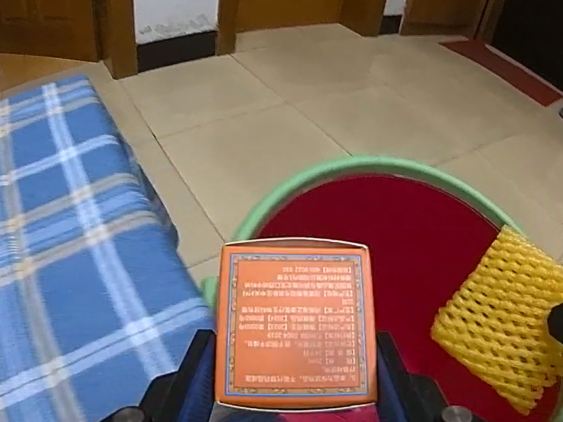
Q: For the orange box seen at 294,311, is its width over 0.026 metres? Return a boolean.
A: true
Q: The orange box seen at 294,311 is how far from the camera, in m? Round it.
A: 0.11 metres
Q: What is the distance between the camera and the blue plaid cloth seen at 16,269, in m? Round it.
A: 0.18 metres
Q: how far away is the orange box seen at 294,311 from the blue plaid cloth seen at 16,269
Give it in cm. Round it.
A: 17 centimetres
